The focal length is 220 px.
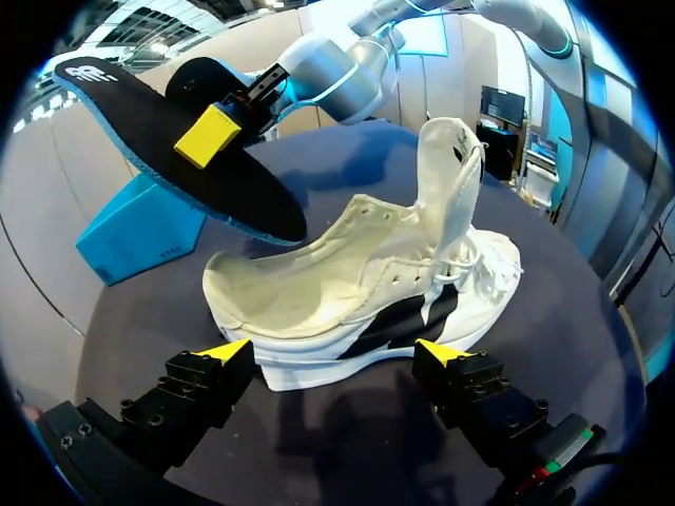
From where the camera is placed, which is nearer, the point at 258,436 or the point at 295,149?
the point at 258,436

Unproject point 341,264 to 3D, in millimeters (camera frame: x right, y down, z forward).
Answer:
(5, 4, 178)

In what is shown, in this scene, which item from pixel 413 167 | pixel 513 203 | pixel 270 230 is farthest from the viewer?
pixel 413 167

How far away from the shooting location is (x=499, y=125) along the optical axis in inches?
62.19

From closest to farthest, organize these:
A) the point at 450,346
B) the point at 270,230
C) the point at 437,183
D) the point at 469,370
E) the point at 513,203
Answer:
the point at 469,370
the point at 270,230
the point at 437,183
the point at 450,346
the point at 513,203

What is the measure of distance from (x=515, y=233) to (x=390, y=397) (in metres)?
0.302

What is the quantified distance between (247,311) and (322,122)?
7.539ft

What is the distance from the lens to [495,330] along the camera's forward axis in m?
0.176

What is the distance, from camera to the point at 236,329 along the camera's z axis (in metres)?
0.119

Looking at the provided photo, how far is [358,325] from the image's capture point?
122mm

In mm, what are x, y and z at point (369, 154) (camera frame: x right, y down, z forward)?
(88, -266, 521)

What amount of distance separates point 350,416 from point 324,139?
2.477ft

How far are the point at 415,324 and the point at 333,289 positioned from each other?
0.073 metres

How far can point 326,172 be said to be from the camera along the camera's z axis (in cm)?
46.9

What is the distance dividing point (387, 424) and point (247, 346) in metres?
0.130

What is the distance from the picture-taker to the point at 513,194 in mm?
338

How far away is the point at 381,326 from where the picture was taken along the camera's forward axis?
0.427 ft

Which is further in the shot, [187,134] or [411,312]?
[411,312]

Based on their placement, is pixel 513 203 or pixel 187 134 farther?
pixel 513 203

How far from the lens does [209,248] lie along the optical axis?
33.7 cm

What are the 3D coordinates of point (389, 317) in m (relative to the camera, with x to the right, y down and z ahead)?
(0.033, 0.036, 0.129)

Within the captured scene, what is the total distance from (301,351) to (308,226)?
0.232 metres

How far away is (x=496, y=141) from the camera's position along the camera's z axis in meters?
1.625
